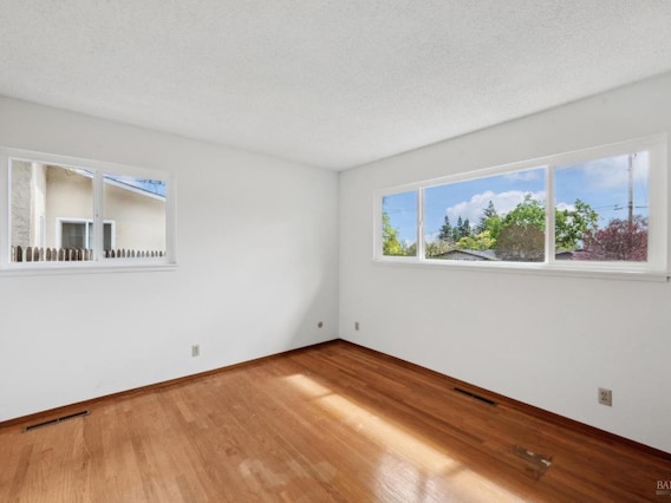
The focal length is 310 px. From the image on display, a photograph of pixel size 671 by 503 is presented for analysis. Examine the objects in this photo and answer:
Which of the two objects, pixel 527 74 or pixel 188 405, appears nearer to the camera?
pixel 527 74

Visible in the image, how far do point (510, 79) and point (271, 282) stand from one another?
3.06 metres

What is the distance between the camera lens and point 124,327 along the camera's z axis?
2763mm

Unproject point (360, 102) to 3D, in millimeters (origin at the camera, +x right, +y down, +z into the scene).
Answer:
(194, -1181, 2447)

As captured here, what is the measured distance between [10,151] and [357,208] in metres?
3.53

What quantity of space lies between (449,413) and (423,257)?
167 cm

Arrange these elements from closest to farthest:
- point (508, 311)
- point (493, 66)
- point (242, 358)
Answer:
point (493, 66), point (508, 311), point (242, 358)

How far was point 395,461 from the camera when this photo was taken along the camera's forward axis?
6.68 ft

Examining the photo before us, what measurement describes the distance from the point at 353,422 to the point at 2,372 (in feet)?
8.95

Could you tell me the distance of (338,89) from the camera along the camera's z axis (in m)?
2.24

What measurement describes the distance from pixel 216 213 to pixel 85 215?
1.17m

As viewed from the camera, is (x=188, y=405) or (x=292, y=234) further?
(x=292, y=234)

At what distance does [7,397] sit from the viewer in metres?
2.23

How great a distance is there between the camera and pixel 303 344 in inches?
166

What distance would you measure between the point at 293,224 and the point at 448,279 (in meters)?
2.02

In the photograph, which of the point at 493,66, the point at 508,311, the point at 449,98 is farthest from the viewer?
the point at 508,311

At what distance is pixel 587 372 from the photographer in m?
2.44

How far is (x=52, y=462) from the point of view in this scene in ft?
6.19

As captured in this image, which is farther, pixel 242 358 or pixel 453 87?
pixel 242 358

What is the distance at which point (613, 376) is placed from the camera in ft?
7.62

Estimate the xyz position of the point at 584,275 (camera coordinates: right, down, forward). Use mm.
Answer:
(1878, 184, 2438)

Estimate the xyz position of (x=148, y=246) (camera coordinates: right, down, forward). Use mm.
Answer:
(-1866, -53, 2964)

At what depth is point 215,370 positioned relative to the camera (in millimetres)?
3342
